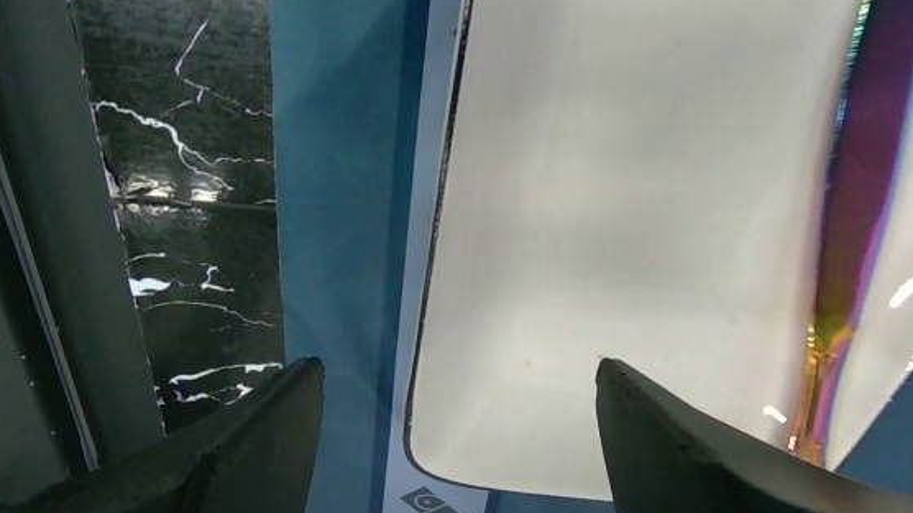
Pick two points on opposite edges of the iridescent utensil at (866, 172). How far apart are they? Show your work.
Physical size: about 2.0 cm
Edge pixels: (829, 164), (898, 179)
Size in the image = sqrt((898 - 829)^2 + (179 - 164)^2) = 71 px
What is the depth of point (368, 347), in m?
0.228
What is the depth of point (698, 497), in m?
0.085
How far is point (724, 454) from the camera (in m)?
0.089
